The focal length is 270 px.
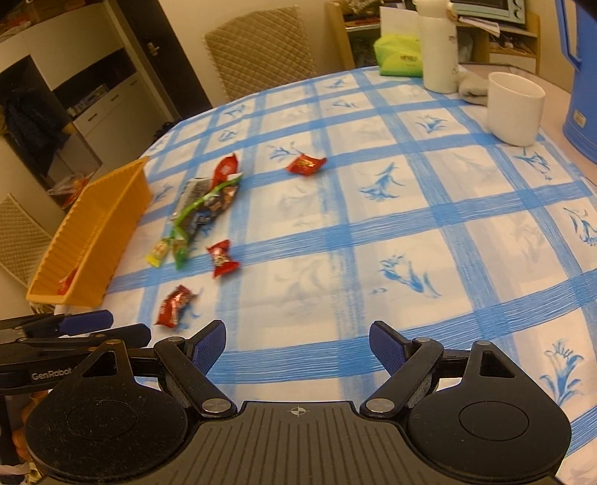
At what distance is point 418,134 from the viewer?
328 millimetres

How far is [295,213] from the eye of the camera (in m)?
0.303

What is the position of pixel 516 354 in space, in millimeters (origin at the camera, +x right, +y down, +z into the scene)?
(166, 74, 154)

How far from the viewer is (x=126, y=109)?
82.33 inches

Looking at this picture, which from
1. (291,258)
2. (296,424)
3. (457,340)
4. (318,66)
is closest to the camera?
(296,424)

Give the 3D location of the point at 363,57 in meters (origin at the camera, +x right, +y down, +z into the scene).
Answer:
(0.279, -0.850, 0.937)

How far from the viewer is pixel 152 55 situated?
86.39 inches

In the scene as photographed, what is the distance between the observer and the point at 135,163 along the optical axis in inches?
15.69

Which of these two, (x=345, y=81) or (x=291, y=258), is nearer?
(x=291, y=258)

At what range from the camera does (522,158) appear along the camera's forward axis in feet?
0.835

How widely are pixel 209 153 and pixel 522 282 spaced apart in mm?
491

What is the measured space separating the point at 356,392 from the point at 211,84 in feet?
5.102

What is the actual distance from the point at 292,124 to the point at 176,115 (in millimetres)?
3148

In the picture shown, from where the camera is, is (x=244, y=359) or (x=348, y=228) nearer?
(x=244, y=359)

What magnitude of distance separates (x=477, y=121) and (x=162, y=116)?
3.317 m

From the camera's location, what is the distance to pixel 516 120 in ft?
0.783

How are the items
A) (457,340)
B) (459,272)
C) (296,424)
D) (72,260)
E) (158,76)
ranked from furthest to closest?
(158,76) > (72,260) > (459,272) > (457,340) > (296,424)

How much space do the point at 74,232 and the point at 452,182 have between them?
620mm

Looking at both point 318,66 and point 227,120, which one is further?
point 318,66

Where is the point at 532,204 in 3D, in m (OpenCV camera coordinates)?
(0.253, -0.058, 0.218)

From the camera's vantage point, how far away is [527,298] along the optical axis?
174 mm

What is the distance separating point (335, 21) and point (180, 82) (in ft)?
8.235

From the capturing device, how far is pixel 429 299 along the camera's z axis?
0.675ft
